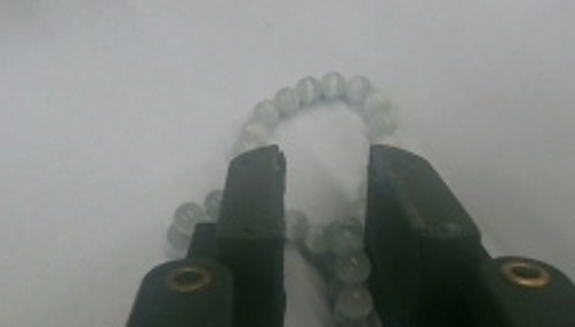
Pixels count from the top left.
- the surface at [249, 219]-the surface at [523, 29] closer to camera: surface at [249, 219]
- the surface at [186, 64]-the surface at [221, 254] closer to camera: surface at [221, 254]
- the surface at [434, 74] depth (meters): 0.134
